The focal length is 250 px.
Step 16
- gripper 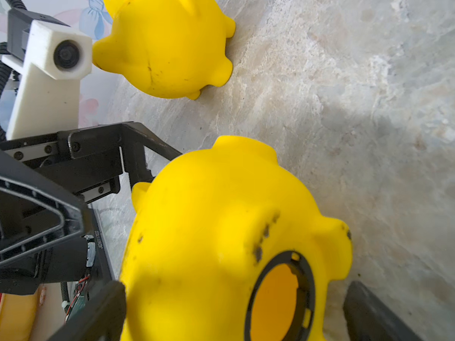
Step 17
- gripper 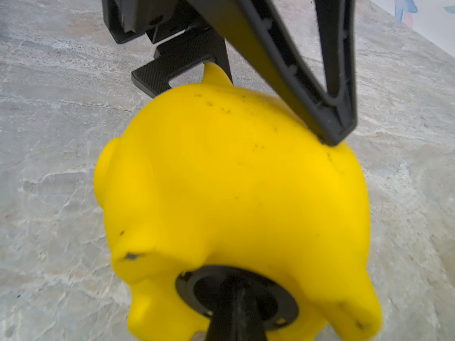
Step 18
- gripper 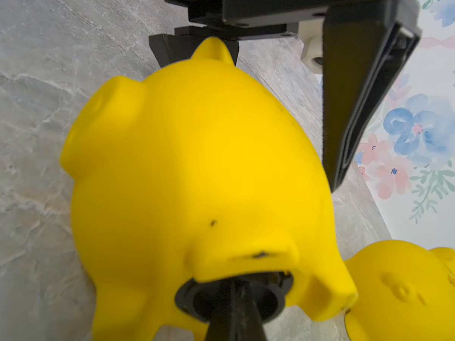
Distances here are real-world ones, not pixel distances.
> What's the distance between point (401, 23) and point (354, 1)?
Looks like 1.7cm.
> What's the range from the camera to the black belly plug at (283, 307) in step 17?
8.8cm from the camera.
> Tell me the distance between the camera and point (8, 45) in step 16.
That's 17.3cm.
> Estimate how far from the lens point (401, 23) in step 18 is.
7.6cm from the camera.
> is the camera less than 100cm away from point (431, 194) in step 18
yes
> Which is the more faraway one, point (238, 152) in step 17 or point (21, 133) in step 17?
Point (21, 133) in step 17 is deeper.
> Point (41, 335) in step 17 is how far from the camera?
The depth is 12.6cm.
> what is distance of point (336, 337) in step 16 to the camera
Maybe 13.9cm.
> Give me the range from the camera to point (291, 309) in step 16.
About 10.2cm from the camera.
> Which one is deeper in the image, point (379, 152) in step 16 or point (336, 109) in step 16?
Point (336, 109) in step 16, it's more distant.
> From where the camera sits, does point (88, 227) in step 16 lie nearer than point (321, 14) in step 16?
yes
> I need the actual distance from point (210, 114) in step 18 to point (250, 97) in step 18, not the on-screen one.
Roughly 1.6cm in a straight line.
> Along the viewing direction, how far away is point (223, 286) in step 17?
9.1cm.
